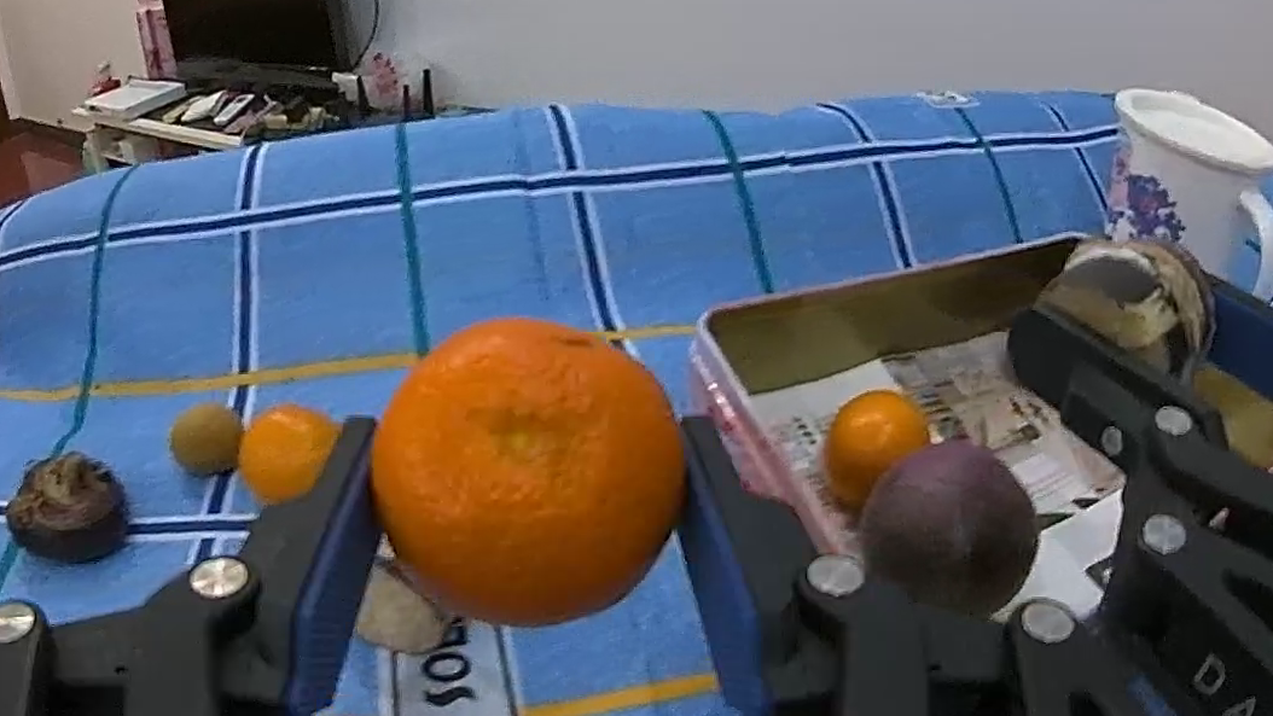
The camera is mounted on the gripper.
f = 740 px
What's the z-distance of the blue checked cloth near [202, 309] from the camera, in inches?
Estimated at 12.3 inches.
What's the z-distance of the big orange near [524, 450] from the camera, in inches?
Estimated at 3.6 inches.
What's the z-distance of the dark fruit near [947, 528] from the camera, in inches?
Estimated at 5.9 inches.
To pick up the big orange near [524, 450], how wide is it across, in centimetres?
It measures about 4.3 centimetres.
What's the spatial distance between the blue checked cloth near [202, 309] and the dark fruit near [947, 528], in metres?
Roughly 0.301 metres.
